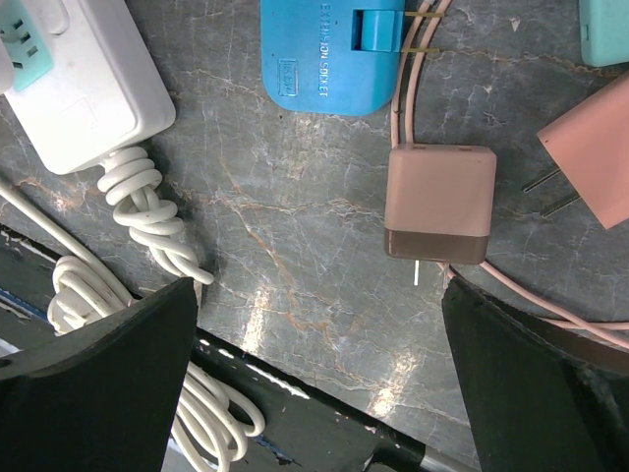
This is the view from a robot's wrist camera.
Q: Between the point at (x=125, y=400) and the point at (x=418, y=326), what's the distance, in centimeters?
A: ~15.9 cm
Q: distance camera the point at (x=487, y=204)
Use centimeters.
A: ~15.9 cm
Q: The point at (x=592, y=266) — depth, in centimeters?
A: ~17.7 cm
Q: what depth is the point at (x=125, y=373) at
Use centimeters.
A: ~9.5 cm
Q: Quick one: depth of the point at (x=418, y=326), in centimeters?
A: ~22.1 cm
